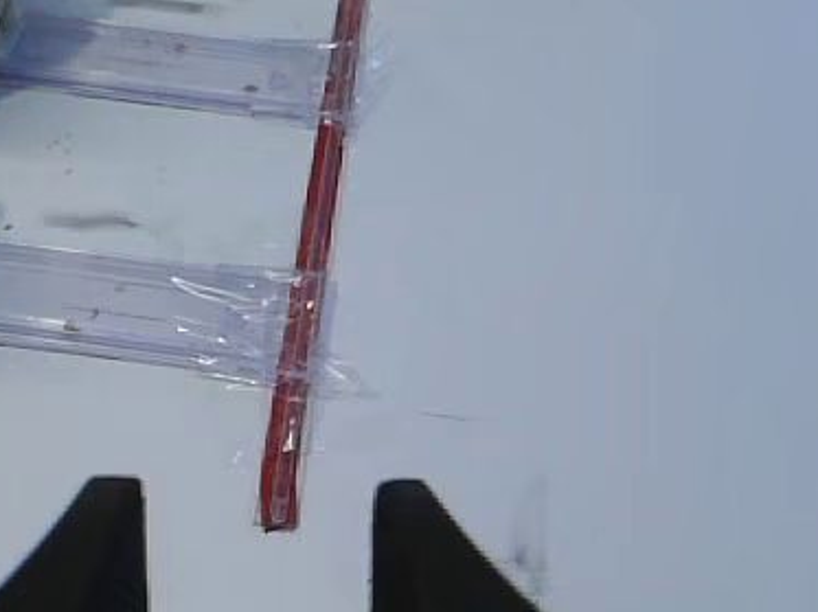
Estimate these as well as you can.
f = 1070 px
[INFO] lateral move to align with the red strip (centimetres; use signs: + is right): 3.1
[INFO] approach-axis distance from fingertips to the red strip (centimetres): 29.1
